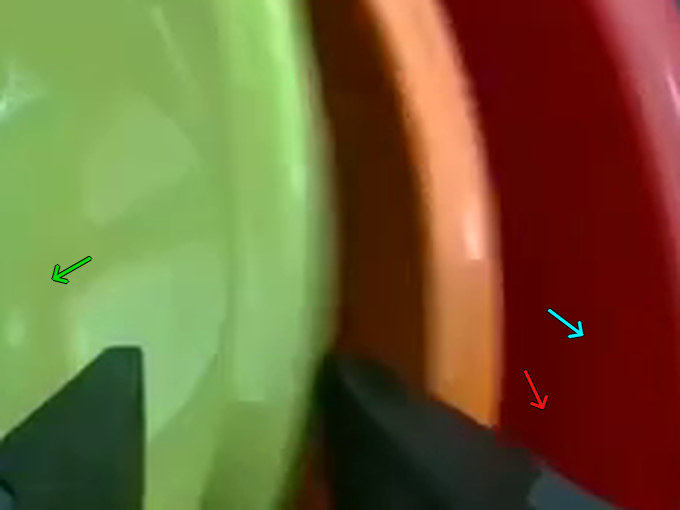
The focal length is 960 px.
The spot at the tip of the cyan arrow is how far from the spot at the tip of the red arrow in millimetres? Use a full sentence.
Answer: The segment joining the spot at the tip of the red arrow and the spot at the tip of the cyan arrow has a length of 10 millimetres.
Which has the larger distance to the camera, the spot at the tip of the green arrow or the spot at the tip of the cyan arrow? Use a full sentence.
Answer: Of the spot at the tip of the green arrow and the spot at the tip of the cyan arrow, the one sitting further away is the spot at the tip of the green arrow.
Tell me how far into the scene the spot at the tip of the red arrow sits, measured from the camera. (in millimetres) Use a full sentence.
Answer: The depth at the spot at the tip of the red arrow is 128 millimetres.
